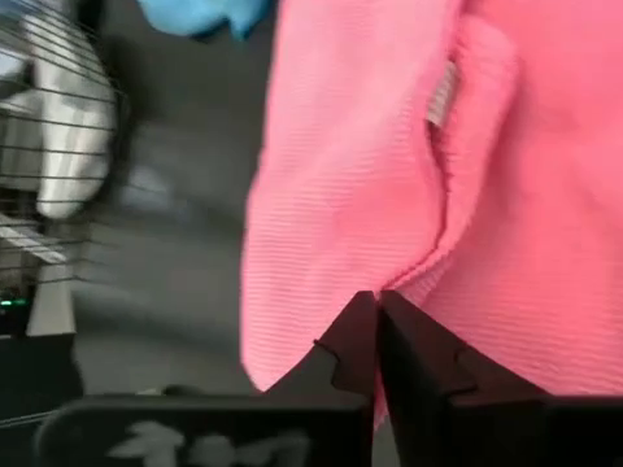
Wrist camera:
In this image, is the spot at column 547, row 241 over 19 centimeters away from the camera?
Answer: no
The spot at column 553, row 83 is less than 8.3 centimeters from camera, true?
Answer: no
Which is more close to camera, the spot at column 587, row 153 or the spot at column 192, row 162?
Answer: the spot at column 587, row 153
